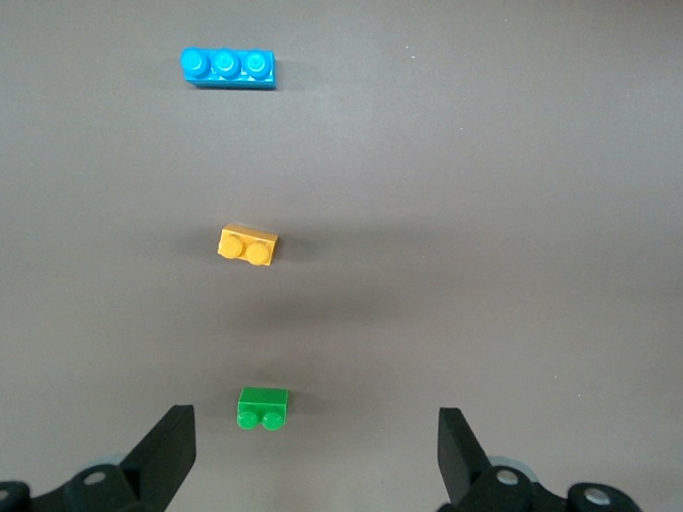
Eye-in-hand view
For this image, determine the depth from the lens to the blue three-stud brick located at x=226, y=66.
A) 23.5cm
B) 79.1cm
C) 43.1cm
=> C) 43.1cm
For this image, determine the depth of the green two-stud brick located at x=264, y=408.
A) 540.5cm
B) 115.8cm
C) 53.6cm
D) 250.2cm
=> C) 53.6cm
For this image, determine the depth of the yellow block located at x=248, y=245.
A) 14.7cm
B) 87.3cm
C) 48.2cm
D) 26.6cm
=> C) 48.2cm
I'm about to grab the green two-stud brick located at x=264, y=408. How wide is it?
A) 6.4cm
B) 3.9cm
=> A) 6.4cm
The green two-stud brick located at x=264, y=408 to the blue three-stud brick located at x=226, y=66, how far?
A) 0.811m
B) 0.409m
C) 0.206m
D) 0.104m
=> B) 0.409m
